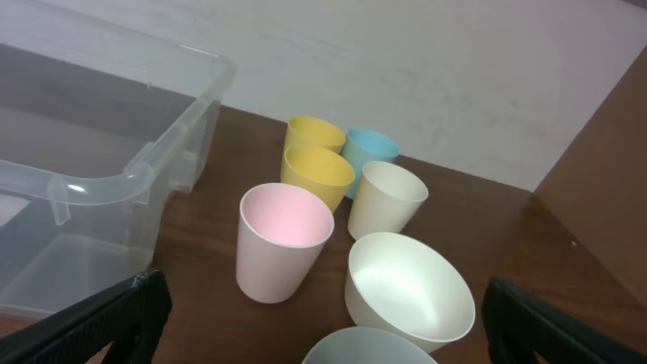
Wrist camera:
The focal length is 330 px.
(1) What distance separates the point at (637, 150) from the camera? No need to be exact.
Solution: Close to 517 millimeters.
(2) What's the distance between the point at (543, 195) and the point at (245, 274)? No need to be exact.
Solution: Around 650 millimeters, point to point.
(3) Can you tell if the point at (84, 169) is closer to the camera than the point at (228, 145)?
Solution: Yep.
